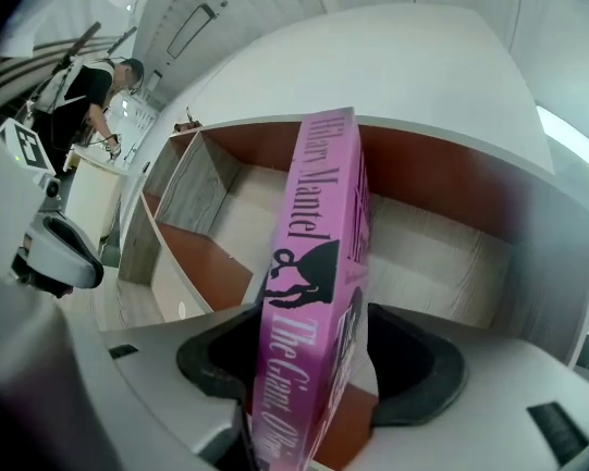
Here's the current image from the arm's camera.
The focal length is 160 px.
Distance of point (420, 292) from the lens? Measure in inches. approx. 7 in
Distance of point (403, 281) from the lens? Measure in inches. approx. 7 in
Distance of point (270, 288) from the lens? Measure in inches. approx. 4 in
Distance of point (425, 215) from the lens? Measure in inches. approx. 7 in
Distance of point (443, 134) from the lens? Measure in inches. approx. 3 in
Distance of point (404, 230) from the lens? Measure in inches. approx. 7 in
